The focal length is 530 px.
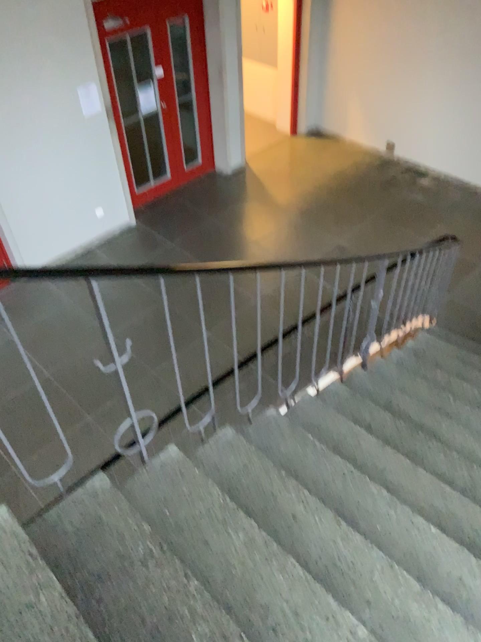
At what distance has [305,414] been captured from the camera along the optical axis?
2.79 m

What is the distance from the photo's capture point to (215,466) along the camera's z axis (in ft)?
7.15

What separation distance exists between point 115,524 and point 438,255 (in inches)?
133

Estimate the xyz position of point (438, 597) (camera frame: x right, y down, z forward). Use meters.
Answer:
(0.72, 1.01, 1.92)

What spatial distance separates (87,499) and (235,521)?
0.51m

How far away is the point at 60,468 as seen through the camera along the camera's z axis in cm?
412

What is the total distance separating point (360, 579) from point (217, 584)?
52cm

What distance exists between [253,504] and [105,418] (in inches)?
106

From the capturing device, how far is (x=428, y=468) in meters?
2.61

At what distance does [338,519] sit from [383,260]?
1.66m

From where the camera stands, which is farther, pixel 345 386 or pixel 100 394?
pixel 100 394

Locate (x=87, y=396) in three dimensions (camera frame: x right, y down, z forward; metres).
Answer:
(-1.30, 0.70, 4.57)

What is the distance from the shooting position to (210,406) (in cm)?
226

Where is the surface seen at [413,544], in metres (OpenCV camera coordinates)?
(0.68, 0.90, 2.09)

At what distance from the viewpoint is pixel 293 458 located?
2.37m

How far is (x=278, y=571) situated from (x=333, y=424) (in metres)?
1.11

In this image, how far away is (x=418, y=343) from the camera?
4.27 m

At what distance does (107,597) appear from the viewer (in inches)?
59.7

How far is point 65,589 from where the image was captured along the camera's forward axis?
1.57m

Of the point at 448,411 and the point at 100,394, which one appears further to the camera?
the point at 100,394
